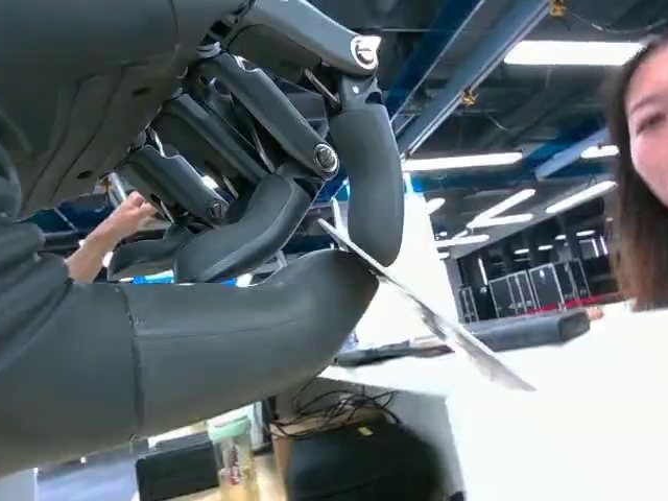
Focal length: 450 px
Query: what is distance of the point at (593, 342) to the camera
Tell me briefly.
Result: The distance between the lens and the point at (593, 342) is 8 inches.
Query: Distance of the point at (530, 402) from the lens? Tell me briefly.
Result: The point at (530, 402) is at a depth of 8 inches.
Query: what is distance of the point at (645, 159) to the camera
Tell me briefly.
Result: Measured from the camera, the point at (645, 159) is 15 inches away.
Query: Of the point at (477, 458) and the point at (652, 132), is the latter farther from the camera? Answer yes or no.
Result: yes
